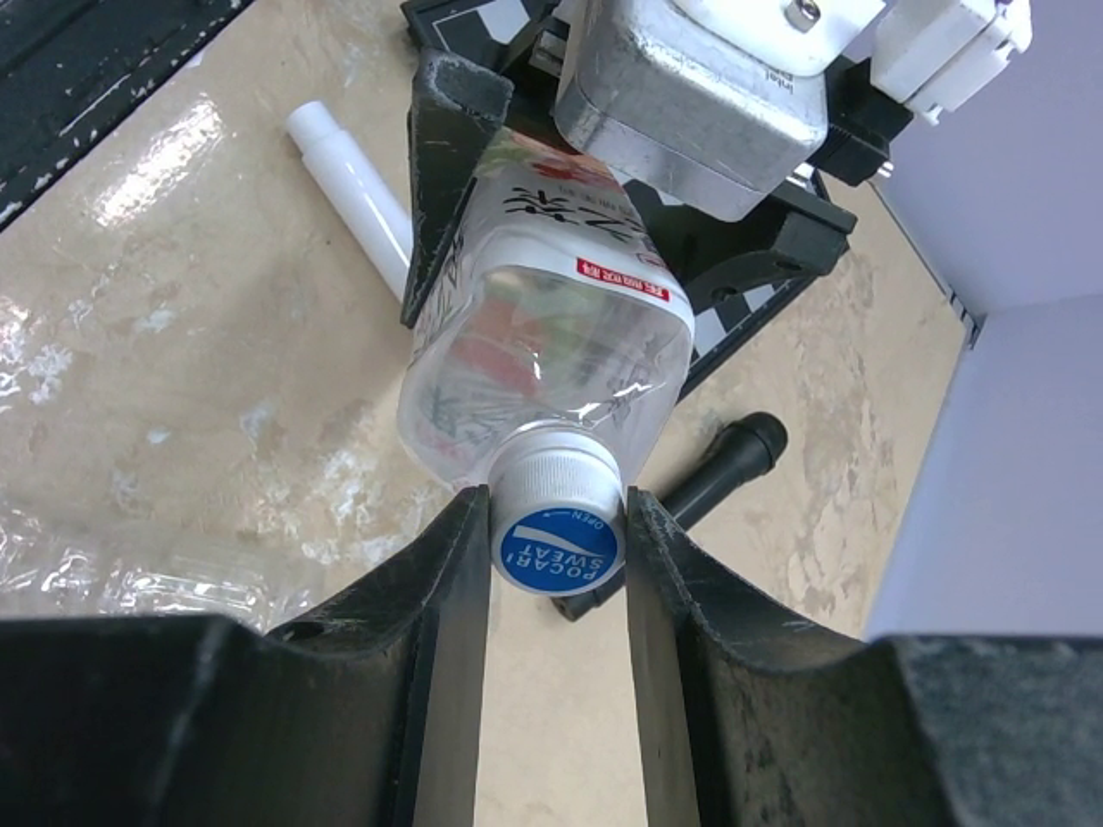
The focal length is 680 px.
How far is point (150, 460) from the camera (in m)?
0.34
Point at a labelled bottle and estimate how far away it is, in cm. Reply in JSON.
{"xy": [554, 335], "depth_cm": 17.2}
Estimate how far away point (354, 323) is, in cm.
39.9
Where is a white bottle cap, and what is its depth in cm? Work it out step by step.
Location: (557, 491)
Edges: (556, 428), (556, 595)
Size in pixels = 595 − 428 = 167 px
Real size ≈ 3.6 cm
Depth = focal length × real size / size in pixels = 680 × 3.6 / 167 = 14.7 cm
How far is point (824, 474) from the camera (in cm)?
63.5
